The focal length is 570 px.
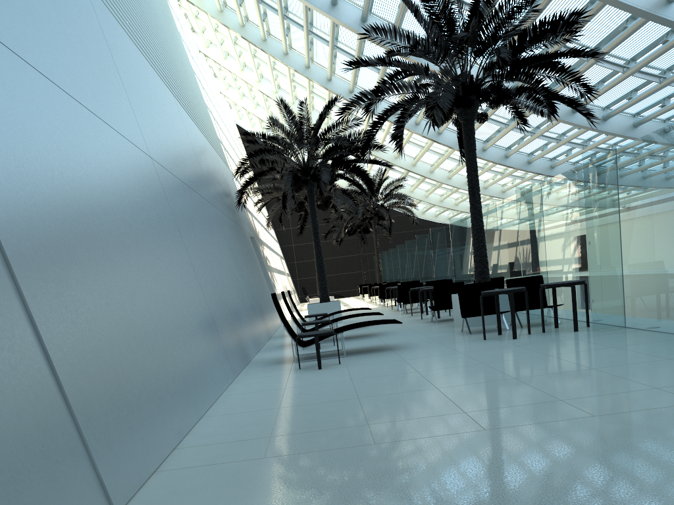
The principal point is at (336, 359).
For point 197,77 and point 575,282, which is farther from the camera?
point 197,77

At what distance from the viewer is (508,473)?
10.9ft

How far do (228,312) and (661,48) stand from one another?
1115 centimetres

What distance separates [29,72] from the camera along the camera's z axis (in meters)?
4.51

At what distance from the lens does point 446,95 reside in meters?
9.96

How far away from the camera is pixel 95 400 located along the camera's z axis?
3637mm

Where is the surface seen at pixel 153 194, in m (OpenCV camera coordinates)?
(-2.33, -2.09, 7.28)

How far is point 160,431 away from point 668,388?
4.21 meters

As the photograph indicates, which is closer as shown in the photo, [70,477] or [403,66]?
[70,477]

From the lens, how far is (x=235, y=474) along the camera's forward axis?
3.91 m

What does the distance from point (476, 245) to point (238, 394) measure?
6.89 metres

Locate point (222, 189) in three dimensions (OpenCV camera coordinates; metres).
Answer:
(-3.15, -4.65, 15.72)

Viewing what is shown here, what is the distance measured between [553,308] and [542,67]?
15.9 feet

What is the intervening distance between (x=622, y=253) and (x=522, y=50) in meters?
4.53

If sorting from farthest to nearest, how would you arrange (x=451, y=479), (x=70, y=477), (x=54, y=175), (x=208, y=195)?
(x=208, y=195)
(x=54, y=175)
(x=451, y=479)
(x=70, y=477)

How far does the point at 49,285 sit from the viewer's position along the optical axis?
3.57m

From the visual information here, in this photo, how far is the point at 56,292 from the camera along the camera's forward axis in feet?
11.9

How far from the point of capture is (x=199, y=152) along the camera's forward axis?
44.3 ft

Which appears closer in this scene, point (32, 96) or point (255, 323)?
point (32, 96)

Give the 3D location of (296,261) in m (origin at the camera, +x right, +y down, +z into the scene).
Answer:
(-2.94, -7.11, 41.70)

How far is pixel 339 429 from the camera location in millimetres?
4757

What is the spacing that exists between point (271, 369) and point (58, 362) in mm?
5507

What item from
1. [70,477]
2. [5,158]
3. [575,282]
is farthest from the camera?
[575,282]
